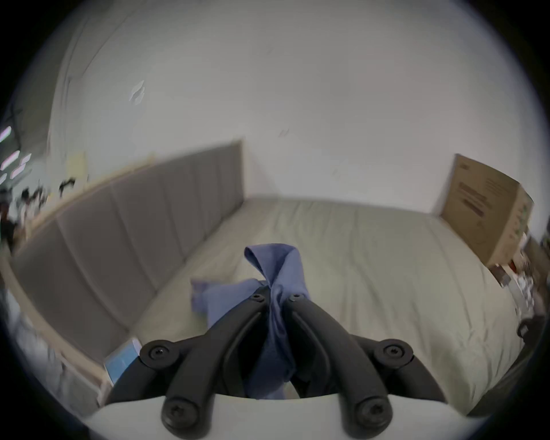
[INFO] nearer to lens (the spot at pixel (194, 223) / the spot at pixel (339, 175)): the spot at pixel (194, 223)
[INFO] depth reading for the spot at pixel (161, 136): 39.4 inches
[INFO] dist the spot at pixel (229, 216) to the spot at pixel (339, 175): 27.1 inches
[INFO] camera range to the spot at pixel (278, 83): 28.4 inches
